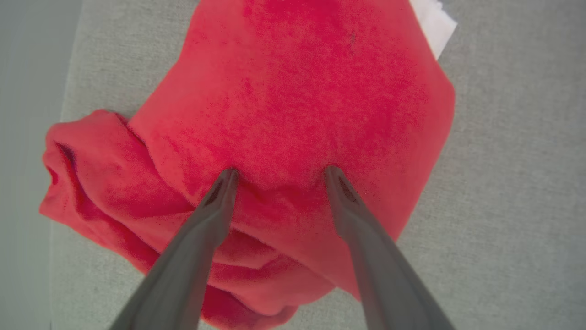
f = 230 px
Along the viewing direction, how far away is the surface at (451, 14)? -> 13 centimeters
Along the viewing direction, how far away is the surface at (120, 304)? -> 15 centimeters
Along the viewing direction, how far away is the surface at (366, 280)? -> 6 centimeters
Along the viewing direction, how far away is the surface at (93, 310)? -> 15 centimeters
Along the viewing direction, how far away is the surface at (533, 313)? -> 13 centimeters
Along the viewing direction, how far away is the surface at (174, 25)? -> 14 centimeters
